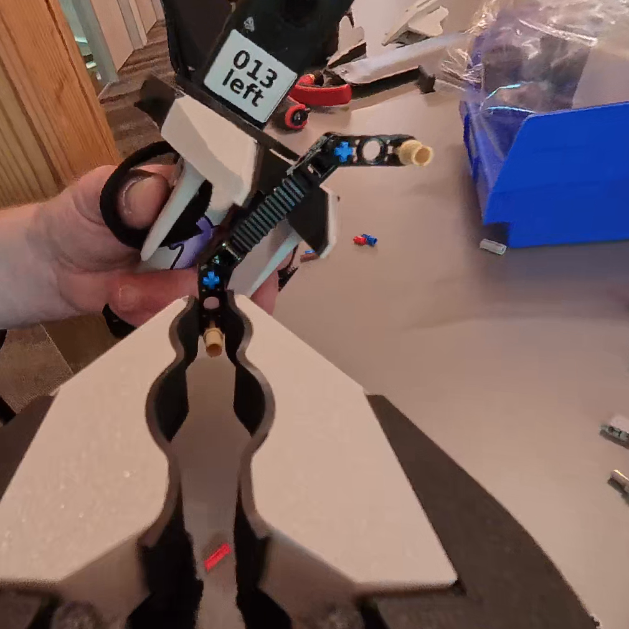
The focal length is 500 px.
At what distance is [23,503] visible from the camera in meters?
0.06

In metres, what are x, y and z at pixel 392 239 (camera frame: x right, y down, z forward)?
(0.057, -0.059, 0.442)

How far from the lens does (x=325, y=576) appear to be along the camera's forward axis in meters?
0.07

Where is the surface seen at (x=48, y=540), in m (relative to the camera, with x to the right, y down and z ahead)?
(-0.036, 0.031, 0.060)

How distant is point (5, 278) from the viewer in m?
0.27

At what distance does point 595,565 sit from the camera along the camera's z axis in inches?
9.40

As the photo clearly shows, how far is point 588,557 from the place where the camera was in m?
0.24

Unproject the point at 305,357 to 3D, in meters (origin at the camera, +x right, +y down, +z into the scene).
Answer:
(-0.003, 0.010, 0.107)

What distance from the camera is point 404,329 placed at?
1.184 feet

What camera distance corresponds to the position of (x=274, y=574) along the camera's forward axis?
7.0 cm

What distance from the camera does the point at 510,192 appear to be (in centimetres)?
37.0

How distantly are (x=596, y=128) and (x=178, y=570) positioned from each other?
340 millimetres

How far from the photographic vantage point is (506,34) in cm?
42.8
